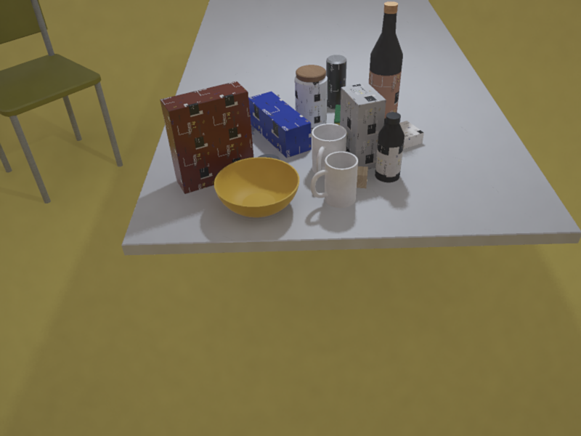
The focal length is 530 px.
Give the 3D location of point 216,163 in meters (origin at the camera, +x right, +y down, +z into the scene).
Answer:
(-0.159, -0.118, 1.137)

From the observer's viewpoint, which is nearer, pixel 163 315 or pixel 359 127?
pixel 359 127

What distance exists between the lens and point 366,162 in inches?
46.55

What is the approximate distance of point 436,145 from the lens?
126.6 cm

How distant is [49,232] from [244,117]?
56.75 inches

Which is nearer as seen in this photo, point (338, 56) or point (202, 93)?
point (202, 93)

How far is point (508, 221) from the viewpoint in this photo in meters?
1.041

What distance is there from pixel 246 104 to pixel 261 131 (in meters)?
0.235

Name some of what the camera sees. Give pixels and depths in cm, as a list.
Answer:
- box (207, 132): 108.4 cm
- bottle (387, 60): 120.5 cm

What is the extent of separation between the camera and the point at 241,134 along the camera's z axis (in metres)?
1.126

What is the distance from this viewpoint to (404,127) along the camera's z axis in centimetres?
127.7

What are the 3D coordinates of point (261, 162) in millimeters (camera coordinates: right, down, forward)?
(-64, -120, 1140)

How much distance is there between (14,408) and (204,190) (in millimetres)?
979

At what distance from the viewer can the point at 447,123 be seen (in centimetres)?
134.8

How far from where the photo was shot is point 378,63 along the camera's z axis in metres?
1.217

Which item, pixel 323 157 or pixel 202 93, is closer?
pixel 202 93

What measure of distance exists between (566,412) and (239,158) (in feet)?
3.870

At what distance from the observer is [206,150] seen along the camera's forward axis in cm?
110.8
